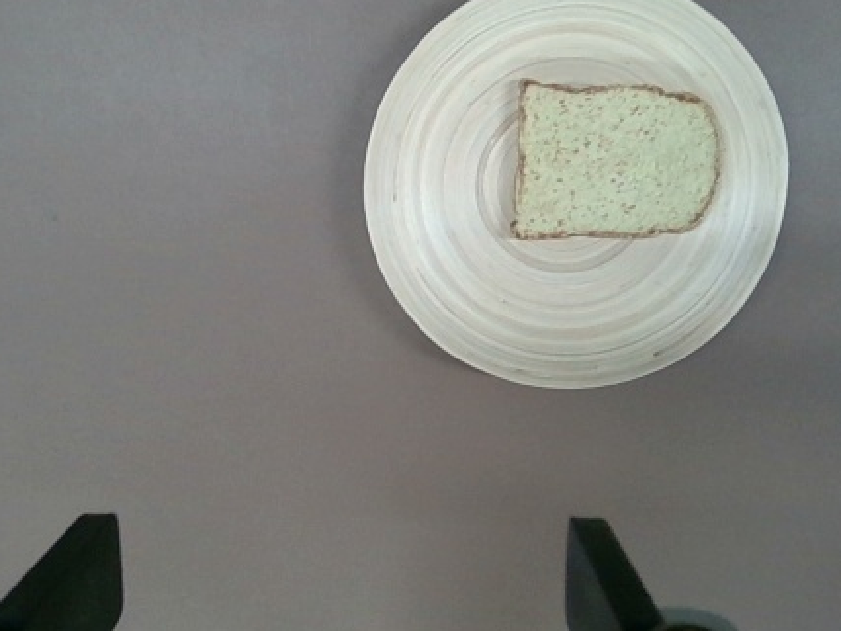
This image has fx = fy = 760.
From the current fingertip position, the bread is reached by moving 17.3 cm to the right, 11.3 cm up and 39.5 cm forward.
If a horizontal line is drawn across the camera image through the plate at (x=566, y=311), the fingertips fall below it.
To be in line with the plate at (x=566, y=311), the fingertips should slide 14.4 cm to the right.
